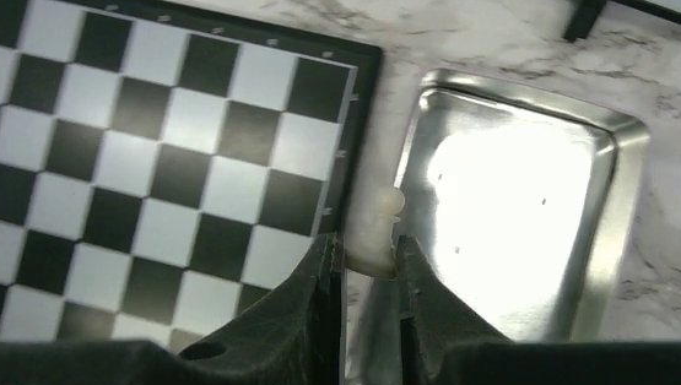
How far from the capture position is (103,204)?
0.307 m

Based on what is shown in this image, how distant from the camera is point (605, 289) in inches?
10.98

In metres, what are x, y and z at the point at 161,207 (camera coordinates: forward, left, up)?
(0.302, 0.097, -0.008)

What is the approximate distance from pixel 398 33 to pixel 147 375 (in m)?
0.289

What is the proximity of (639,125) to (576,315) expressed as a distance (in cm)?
11.1

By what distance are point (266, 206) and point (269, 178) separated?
0.015 m

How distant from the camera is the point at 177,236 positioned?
0.986 ft

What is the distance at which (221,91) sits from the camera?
0.299 metres

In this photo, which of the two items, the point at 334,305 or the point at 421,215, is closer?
the point at 334,305

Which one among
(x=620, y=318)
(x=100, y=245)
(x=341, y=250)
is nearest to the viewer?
(x=341, y=250)

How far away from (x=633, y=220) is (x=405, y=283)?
22.9 cm

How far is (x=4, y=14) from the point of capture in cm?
31.9

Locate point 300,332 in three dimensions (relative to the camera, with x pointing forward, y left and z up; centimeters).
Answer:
(8.2, 0.6, -2.1)

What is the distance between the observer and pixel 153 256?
30.2 cm

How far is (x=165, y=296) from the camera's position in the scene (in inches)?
11.83

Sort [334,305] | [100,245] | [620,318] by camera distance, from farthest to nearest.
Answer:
[100,245] → [620,318] → [334,305]

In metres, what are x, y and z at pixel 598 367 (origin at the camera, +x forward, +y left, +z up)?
(0.032, -0.016, -0.011)

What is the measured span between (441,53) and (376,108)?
49mm

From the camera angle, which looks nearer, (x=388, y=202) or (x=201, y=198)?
(x=388, y=202)

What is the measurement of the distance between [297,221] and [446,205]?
0.082 meters

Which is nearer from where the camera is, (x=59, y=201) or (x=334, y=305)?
(x=334, y=305)

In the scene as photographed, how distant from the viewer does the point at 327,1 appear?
12.16 inches

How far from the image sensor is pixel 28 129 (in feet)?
1.033
